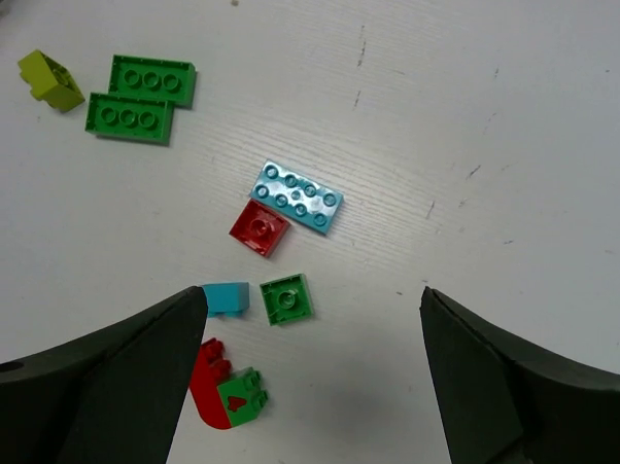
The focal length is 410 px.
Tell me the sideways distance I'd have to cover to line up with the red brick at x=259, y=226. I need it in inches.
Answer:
Probably 1.9 in left.
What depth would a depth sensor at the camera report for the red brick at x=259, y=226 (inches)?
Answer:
11.9 in from the camera.
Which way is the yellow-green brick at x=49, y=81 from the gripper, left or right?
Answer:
Easy: left.
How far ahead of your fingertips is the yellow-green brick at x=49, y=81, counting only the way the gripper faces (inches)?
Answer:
Still 8.0 in.
